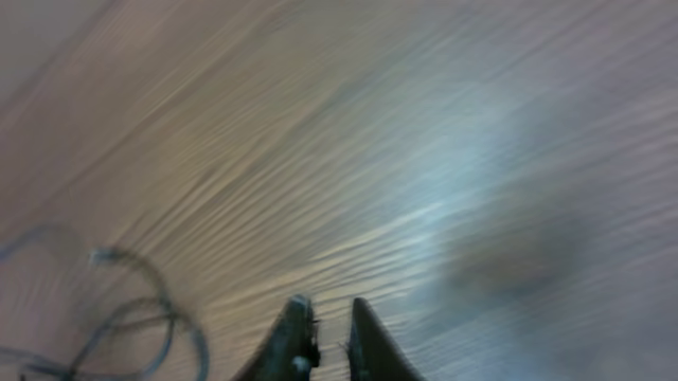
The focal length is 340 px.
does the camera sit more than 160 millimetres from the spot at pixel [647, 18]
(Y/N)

Y

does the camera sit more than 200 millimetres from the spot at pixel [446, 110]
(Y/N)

Y

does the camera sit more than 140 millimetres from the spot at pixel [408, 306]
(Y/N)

Y

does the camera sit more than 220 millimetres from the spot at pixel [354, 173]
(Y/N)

Y

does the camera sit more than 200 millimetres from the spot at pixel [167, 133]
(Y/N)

Y

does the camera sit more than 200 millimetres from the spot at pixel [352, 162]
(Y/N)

Y

